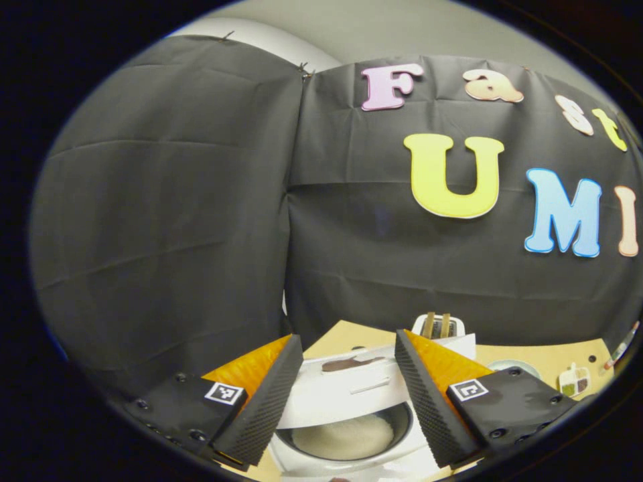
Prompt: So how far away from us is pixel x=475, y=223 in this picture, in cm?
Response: ~56.5 centimetres

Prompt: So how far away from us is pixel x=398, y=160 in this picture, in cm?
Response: ~70.9 centimetres

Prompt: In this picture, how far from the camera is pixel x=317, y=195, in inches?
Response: ~36.8 inches

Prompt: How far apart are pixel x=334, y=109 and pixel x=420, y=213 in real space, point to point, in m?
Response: ~0.749 metres

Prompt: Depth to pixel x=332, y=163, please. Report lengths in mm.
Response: ~892 millimetres

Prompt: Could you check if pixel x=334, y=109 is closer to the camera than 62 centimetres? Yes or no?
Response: no

